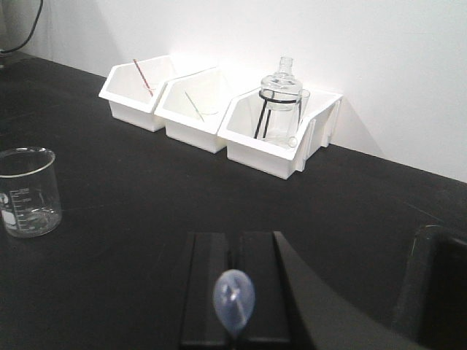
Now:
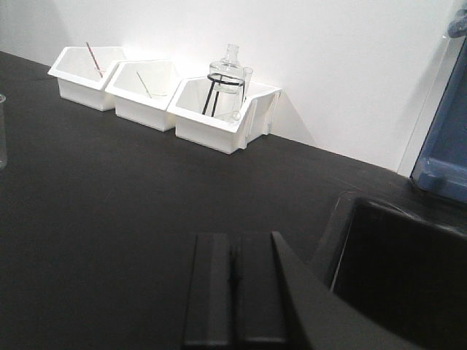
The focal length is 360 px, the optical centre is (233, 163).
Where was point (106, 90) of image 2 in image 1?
[156, 113]
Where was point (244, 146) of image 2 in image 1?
[301, 169]
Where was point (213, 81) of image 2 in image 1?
[265, 100]
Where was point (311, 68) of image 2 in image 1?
[377, 72]
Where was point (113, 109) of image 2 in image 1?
[164, 128]
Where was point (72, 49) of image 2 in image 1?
[120, 67]
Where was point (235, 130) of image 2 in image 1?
[291, 158]
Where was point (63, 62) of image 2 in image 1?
[112, 82]
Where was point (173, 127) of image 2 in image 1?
[224, 147]
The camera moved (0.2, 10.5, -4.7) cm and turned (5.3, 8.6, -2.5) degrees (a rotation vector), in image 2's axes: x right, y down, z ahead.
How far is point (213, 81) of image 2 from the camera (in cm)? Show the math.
In image 1: (265, 100)
Lens distortion: small
With the camera's turn undone = (265, 100) rotated by (-5.3, -8.6, 2.5) degrees = (213, 134)
Shift in y = 134 - 81 = 53 px
Pixels from centre = 134 - 163 = -29 px
Depth = (focal length · move down - pixels from centre · move ahead) / shift = (360 · 10.5 - (-29) · (-4.7)) / 53 = (3780 - 136.3) / 53 = 3643.7 / 53 = 68.7 cm
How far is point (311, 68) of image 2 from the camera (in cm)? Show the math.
In image 1: (377, 72)
Lens distortion: small
With the camera's turn undone = (377, 72) rotated by (-5.3, -8.6, 2.5) degrees = (318, 115)
Shift in y = 115 - 68 = 47 px
Pixels from centre = 115 - 163 = -48 px
Depth = (focal length · move down - pixels from centre · move ahead) / shift = (360 · 10.5 - (-48) · (-4.7)) / 47 = (3780 - 225.6) / 47 = 3554.4 / 47 = 75.6 cm
